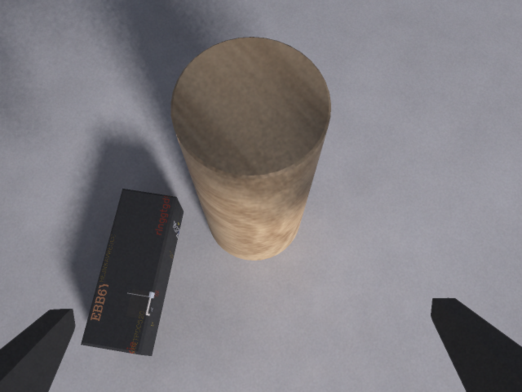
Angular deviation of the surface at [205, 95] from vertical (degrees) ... 90 deg
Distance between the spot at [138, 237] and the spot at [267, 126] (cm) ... 7.5 centimeters
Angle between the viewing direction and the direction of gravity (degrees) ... 19 deg
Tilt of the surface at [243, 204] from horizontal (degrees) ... 90 deg
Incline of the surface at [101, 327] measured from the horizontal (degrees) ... 0 deg
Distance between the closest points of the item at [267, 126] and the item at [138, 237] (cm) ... 0.9 centimeters
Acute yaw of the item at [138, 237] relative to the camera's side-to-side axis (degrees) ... 81 deg
